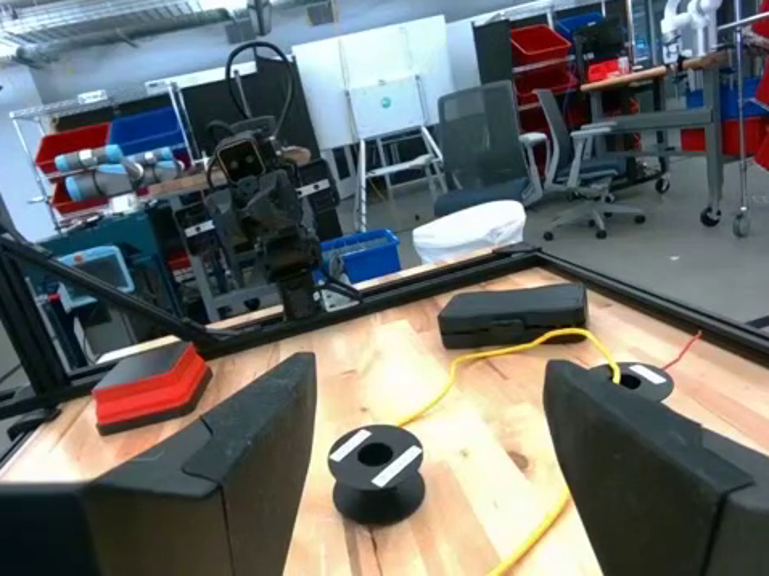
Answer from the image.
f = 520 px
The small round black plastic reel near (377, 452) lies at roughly 379 millimeters from the camera.
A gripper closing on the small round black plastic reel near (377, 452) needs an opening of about 59 millimeters.
